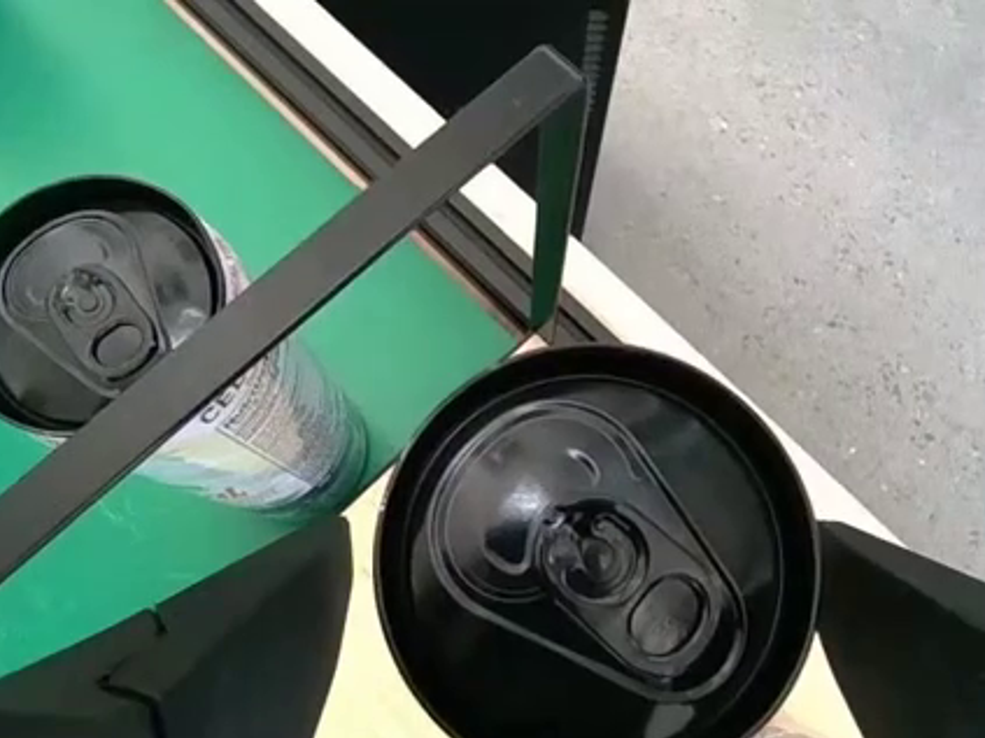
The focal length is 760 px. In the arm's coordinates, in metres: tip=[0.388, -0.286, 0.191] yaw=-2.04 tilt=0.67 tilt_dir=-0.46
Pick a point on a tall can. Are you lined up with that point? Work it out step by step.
Tall can: pixel (599, 571)
Spot straight below the gripper: (583, 552)
Gap right in the image ≈ 0.001 m
Gap up in the image ≈ -0.005 m
Image right, in the arm's axes = (cos(yaw), sin(yaw)) = (cos(-2.04), sin(-2.04)) = (-0.452, -0.892)
Image up, in the arm's axes = (-sin(yaw), cos(yaw)) = (0.892, -0.452)
Move = gap right × image right + gap up × image up = 0.001 × (-0.452, -0.892) + (-0.005) × (0.892, -0.452) = (-0.005, 0.001) m
Target = tip + move = (0.388, -0.286) + (-0.005, 0.001) = (0.383, -0.285) m
Length of the move = √((-0.005)² + 0.001²) = 0.005 m
Lined up (within 0.02 m)? 0.005 < 0.02, so yes
